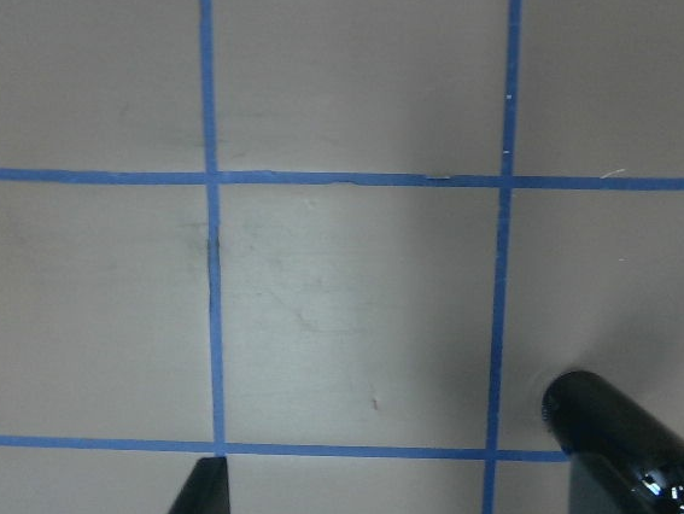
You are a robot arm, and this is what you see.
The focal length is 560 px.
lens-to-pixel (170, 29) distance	44.7 cm
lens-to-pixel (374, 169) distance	45.7 cm
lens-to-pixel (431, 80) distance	44.5 cm
